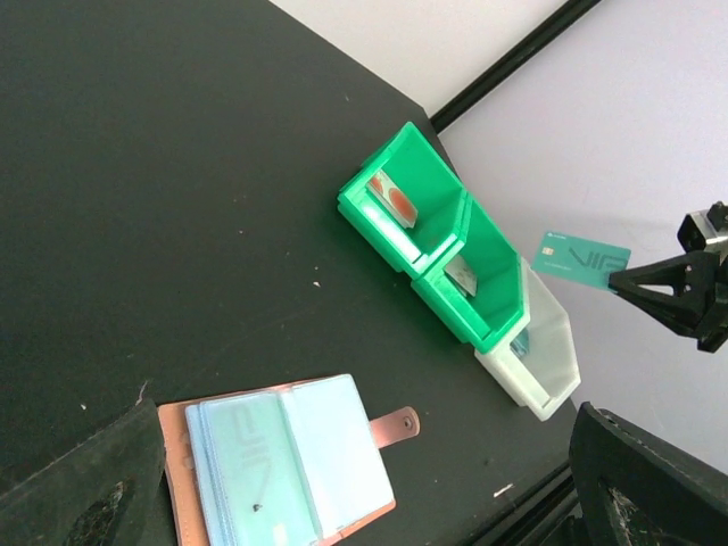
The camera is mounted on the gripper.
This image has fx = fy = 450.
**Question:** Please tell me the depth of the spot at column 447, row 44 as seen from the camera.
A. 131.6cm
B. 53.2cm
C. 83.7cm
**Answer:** C. 83.7cm

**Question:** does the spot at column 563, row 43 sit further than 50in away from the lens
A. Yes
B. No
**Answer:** B. No

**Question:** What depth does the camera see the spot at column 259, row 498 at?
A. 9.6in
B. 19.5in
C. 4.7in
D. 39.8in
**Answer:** A. 9.6in

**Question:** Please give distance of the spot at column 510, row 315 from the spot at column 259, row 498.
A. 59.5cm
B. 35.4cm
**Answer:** B. 35.4cm

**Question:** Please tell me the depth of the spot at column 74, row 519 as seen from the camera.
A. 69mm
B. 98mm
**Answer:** A. 69mm

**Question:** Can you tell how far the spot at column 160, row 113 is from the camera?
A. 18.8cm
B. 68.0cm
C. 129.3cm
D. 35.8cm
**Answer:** D. 35.8cm

